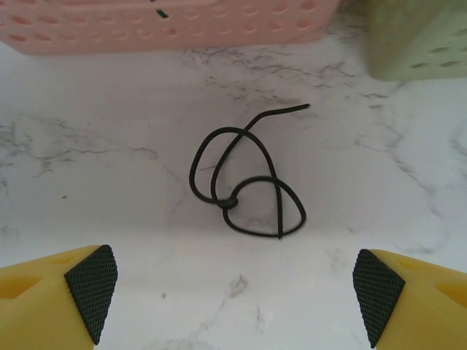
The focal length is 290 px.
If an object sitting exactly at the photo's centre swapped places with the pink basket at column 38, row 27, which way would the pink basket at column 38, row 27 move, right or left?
Right

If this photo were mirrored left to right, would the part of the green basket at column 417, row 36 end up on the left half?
Yes

